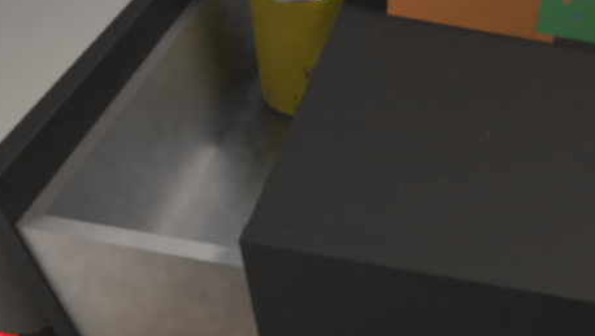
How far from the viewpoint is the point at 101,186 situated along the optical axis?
12.66 inches

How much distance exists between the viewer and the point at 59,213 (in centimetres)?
29.1

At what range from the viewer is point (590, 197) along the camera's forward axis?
0.22m

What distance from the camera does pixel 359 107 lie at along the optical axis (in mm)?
261

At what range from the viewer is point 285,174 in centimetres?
23.7

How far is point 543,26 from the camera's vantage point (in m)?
0.28

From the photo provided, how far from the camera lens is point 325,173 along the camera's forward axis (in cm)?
23.6

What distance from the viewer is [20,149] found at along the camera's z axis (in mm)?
271
